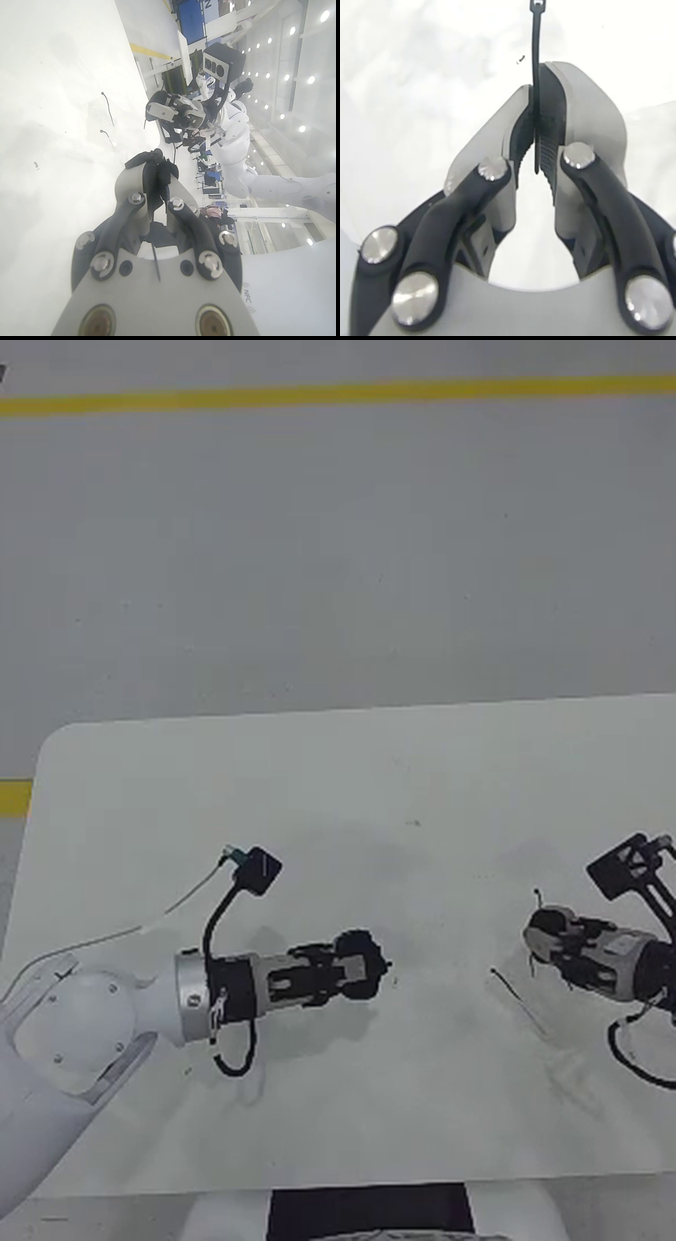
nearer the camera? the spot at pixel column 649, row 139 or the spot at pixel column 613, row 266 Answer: The spot at pixel column 613, row 266
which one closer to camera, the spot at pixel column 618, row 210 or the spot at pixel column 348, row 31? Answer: The spot at pixel column 618, row 210
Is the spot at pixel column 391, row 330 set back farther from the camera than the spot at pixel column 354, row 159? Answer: No
